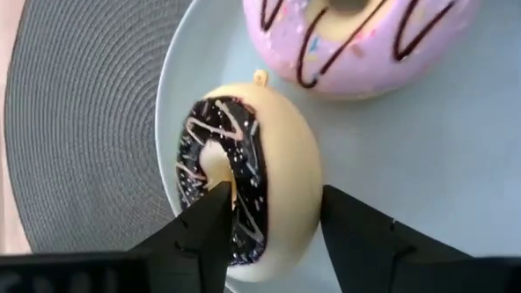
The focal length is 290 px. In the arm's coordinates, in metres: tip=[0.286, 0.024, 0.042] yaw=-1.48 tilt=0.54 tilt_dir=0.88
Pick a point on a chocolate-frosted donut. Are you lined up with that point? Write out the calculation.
Chocolate-frosted donut: at (243, 183)
Where the gripper would land: (279, 197)
Error right in the picture ≈ -0.009 m
Error up in the picture ≈ 0.006 m
Picture right, in the arm's axes = (cos(yaw), sin(yaw)) = (cos(-1.48), sin(-1.48)) = (0.091, -0.996)
Picture up, in the arm's axes = (-sin(yaw), cos(yaw)) = (0.996, 0.091)
Move = error right · picture right + error up · picture up = -0.009 · (0.091, -0.996) + 0.006 · (0.996, 0.091) = (0.005, 0.010) m
New position = tip + move = (0.286, 0.024) + (0.005, 0.010) = (0.291, 0.034) m
Distance to move = √(0.005² + 0.010²) = 0.011 m
Lined up (within 0.02 m)? 0.011 < 0.02, so yes
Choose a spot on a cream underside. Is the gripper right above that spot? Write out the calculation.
Cream underside: at (299, 187)
Where the gripper would land: (279, 197)
Error right in the picture ≈ 0.011 m
Error up in the picture ≈ 0.005 m
Picture right, in the arm's axes = (cos(yaw), sin(yaw)) = (cos(-1.48), sin(-1.48)) = (0.091, -0.996)
Picture up, in the arm's axes = (-sin(yaw), cos(yaw)) = (0.996, 0.091)
Move = error right · picture right + error up · picture up = 0.011 · (0.091, -0.996) + 0.005 · (0.996, 0.091) = (0.006, -0.011) m
New position = tip + move = (0.286, 0.024) + (0.006, -0.011) = (0.292, 0.013) m
Distance to move = √(0.006² + (-0.011)²) = 0.013 m
Lined up (within 0.02 m)? 0.013 < 0.02, so yes
